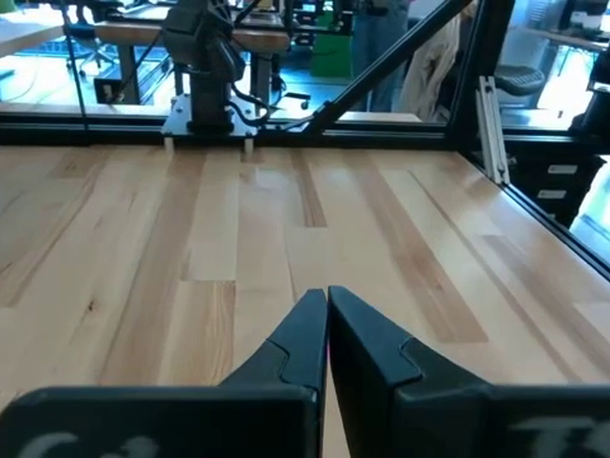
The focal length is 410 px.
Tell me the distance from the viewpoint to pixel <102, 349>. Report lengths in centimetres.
25.3 centimetres
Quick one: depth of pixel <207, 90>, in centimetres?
52.7 centimetres
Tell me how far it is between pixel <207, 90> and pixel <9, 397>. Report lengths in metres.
0.414 metres
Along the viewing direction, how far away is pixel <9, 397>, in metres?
0.218 metres
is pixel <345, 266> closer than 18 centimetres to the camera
nope
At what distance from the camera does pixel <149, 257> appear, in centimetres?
33.7 centimetres
